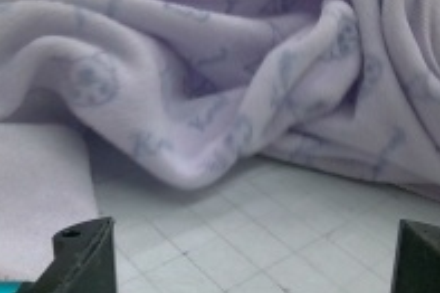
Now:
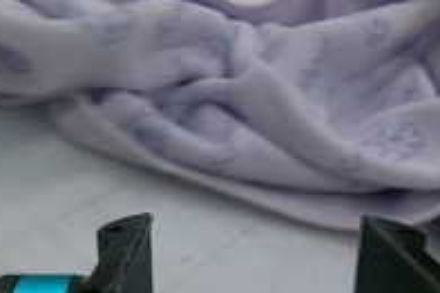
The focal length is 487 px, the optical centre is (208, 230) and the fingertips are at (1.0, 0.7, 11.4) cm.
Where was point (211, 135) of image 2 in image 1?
[370, 143]
